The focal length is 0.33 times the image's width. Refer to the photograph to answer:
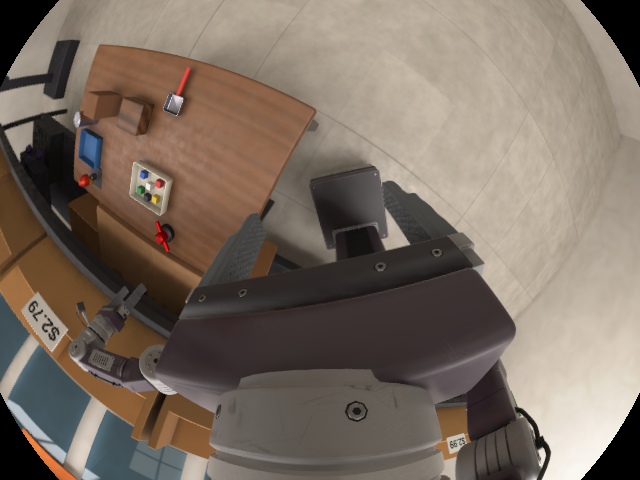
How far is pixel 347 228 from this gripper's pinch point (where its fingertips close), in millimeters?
1076

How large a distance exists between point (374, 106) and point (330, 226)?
31.68 inches

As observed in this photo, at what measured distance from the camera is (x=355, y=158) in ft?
4.202

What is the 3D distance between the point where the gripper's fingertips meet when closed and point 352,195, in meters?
1.012

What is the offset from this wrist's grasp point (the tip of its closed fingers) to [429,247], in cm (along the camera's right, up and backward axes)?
(3.8, -3.0, 11.5)

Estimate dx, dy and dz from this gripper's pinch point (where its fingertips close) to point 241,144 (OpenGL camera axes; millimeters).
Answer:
(-219, 238, -342)

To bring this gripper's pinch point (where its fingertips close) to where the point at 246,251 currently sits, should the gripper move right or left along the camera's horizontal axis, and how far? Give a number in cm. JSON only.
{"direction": "left", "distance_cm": 5.4}

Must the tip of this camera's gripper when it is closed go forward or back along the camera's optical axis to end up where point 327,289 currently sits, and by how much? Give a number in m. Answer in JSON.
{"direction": "back", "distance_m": 0.118}

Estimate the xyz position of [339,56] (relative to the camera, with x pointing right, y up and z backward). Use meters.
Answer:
(0.119, 1.115, -0.958)

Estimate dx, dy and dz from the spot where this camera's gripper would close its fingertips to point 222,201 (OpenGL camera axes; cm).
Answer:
(-30.4, 9.3, -42.6)

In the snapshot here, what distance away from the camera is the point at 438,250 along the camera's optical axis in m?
0.066

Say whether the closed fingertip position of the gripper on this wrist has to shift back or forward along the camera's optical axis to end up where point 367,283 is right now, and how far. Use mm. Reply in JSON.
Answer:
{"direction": "back", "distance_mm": 120}

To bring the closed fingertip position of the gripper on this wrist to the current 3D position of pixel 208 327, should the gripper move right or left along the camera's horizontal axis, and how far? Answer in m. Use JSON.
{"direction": "left", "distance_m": 0.039}

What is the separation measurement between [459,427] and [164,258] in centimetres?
202.6

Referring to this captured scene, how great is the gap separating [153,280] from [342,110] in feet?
4.537

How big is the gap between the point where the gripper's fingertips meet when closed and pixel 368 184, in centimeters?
101.2

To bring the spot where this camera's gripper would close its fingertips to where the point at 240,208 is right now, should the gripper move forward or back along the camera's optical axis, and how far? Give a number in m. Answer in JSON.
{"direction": "forward", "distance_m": 0.436}

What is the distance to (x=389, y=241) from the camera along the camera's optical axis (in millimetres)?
1559

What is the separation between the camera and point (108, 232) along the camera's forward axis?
2.139 feet

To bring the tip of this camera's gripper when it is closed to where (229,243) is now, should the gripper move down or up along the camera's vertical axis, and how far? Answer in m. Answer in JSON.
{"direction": "down", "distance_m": 0.029}
